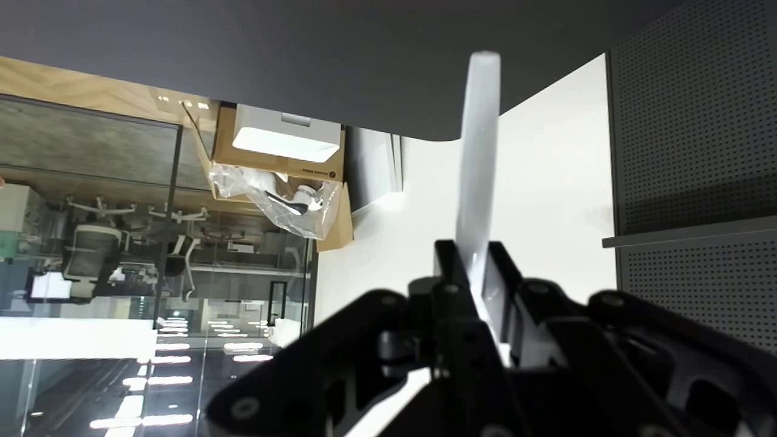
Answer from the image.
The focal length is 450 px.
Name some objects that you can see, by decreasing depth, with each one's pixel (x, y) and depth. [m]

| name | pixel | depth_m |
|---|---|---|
| office chair | [180, 250] | 4.651 |
| office chair | [95, 250] | 4.421 |
| clear plastic bag | [306, 208] | 2.485 |
| cardboard box | [341, 232] | 2.309 |
| white box | [258, 130] | 1.477 |

